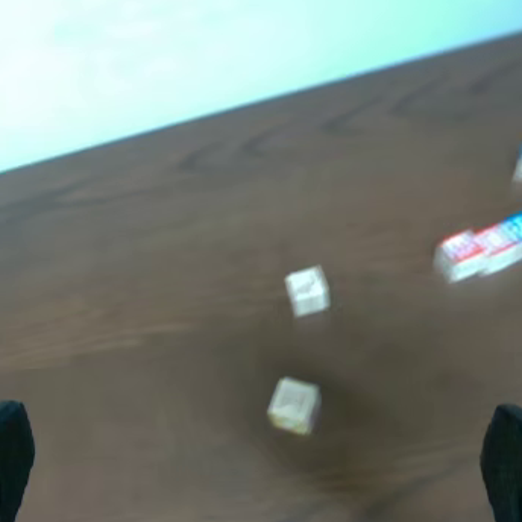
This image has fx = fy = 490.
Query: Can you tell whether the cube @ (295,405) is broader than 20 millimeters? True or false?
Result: true
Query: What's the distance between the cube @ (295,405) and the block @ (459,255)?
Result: 204 millimeters
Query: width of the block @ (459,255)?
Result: 46 millimeters
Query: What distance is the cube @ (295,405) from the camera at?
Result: 387 millimeters
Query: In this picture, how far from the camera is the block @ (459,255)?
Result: 448 millimeters
